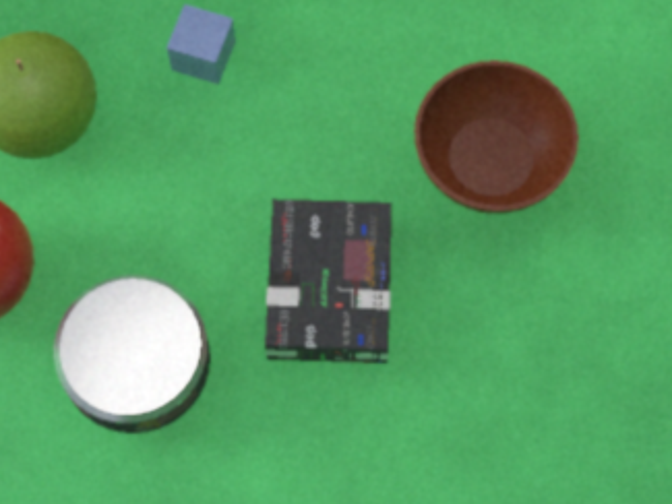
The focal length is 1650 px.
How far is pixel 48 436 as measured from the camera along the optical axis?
933 millimetres

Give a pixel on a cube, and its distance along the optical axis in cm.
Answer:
(201, 44), 98.1 cm

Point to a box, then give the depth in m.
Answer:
(329, 281), 0.931 m

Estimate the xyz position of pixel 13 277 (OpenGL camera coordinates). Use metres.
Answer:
(-0.178, -0.014, -0.910)

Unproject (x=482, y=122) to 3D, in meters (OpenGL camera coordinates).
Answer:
(0.088, 0.078, -0.992)

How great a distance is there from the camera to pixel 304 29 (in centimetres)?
101.8

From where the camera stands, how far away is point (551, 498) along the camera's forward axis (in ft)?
3.018

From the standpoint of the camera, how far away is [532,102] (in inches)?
38.63

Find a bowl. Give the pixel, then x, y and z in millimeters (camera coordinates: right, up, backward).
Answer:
(495, 137), at (95, 69, -989)

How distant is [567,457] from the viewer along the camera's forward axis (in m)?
0.927

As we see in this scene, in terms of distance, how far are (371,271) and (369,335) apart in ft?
0.123

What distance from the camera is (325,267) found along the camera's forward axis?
93.4cm

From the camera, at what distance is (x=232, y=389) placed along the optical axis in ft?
3.088

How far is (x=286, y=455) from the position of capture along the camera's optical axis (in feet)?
3.046
